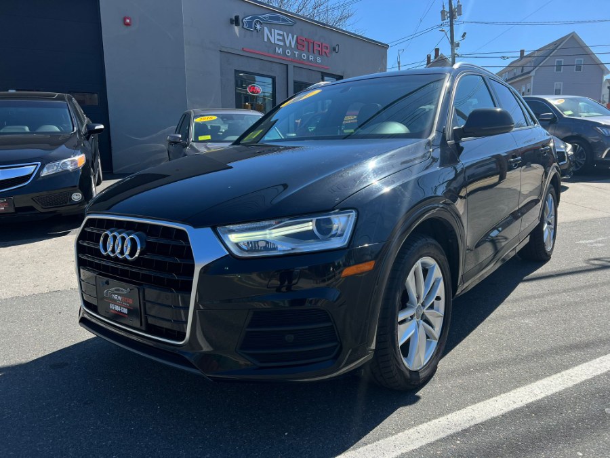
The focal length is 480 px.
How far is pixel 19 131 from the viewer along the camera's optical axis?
6516 mm

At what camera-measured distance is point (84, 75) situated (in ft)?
38.5

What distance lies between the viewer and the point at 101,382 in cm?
261

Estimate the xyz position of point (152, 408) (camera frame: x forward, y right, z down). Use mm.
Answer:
(2357, -757, 887)

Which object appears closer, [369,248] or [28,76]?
[369,248]

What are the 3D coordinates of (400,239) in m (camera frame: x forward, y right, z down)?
(2.19, 0.44, 0.05)

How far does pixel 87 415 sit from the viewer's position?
2.30m

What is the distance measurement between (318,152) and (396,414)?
1410 mm

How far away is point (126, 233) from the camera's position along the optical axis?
2.16m

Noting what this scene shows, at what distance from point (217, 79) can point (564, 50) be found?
45527 millimetres

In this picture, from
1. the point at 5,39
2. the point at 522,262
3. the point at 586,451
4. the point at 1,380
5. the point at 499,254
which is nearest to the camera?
the point at 586,451

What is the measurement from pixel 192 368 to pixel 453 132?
6.68ft

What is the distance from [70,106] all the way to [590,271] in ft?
23.3

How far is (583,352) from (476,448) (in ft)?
4.40

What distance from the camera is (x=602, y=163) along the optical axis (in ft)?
34.4

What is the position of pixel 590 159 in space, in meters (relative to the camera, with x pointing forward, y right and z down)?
(10.52, 6.31, -1.53)

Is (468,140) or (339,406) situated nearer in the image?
(339,406)

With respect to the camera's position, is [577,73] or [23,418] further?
[577,73]

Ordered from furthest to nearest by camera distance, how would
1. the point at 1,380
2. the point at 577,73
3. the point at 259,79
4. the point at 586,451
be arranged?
the point at 577,73, the point at 259,79, the point at 1,380, the point at 586,451

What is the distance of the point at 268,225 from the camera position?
196 cm

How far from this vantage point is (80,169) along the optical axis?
19.1 feet

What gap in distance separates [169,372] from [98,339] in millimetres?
735

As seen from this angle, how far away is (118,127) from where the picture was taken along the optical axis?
1198cm
